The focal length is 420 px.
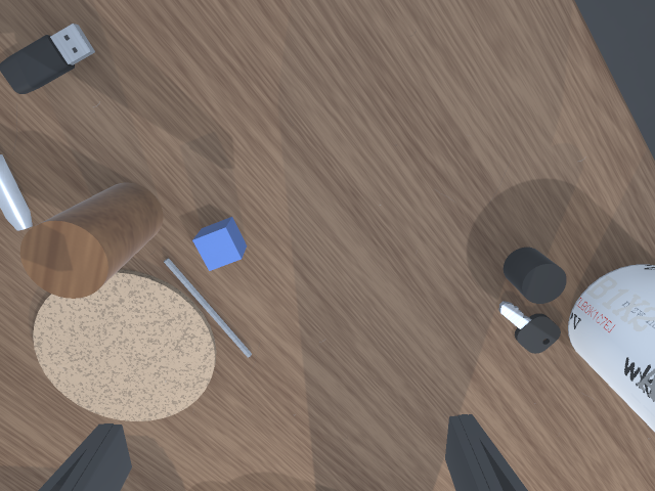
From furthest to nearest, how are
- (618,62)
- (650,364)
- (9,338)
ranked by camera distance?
(618,62), (9,338), (650,364)

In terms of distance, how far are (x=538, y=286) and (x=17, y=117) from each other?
0.261m

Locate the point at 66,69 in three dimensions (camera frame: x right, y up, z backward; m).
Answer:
(-0.113, 0.076, -0.182)

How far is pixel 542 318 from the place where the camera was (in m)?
0.239

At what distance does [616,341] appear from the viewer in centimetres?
20.3

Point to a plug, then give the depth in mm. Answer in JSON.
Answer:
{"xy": [46, 59], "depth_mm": 178}

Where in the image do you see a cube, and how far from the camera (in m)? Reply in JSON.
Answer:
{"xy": [220, 243], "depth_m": 0.202}

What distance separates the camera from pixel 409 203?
21.6 centimetres

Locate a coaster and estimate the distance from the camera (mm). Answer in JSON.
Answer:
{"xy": [127, 348], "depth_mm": 237}

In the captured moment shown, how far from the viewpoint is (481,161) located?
209 millimetres

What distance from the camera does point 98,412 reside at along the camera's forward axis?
9.96 inches

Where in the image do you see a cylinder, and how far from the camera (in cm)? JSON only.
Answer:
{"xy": [90, 240], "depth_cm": 15.4}

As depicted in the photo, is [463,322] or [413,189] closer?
[413,189]

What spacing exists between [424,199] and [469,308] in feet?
0.232

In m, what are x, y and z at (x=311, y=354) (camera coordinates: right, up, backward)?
(-0.009, -0.064, -0.247)

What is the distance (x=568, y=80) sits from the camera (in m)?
0.197

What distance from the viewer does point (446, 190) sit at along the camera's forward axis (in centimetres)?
21.4

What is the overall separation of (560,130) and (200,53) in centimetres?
17.3

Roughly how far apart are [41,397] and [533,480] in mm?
323

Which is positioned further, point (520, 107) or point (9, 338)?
point (9, 338)

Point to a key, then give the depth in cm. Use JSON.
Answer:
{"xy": [531, 328], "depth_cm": 24.1}

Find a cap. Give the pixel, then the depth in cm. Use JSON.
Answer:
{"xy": [534, 275], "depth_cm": 20.7}

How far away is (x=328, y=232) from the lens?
220mm
